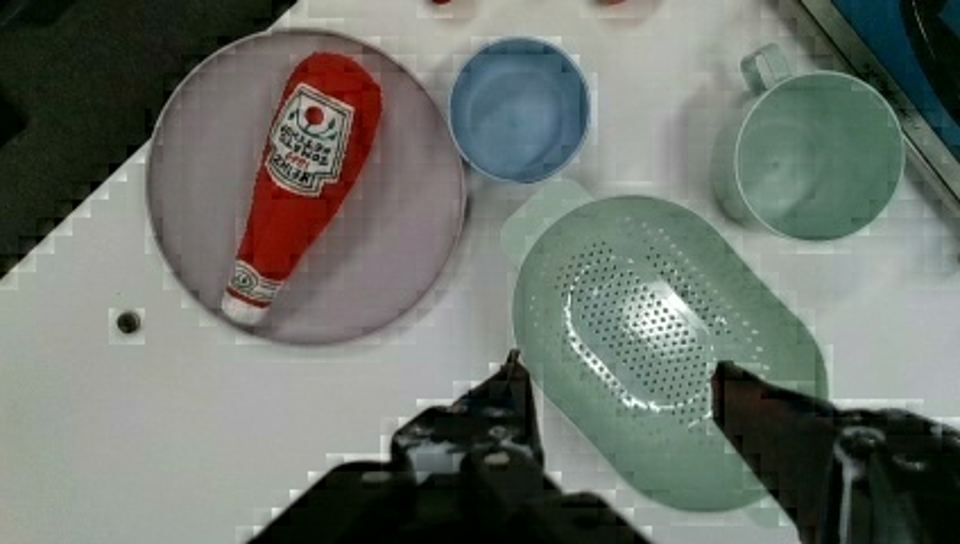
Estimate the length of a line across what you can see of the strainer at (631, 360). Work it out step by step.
True size: about 17.4 cm
Endpoints: (571, 417), (740, 260)
Size in the image = sqrt((740 - 571)^2 + (417 - 260)^2) = 231 px
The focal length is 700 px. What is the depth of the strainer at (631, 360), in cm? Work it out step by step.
Depth = focal length * true size / size in the image = 700 * 17.4 / 231 = 52.7 cm
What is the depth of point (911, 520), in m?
0.09
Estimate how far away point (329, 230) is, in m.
0.57
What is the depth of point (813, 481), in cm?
13.4
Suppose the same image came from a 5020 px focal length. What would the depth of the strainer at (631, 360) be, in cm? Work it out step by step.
Depth = focal length * true size / size in the image = 5020 * 17.4 / 231 = 378.1 cm
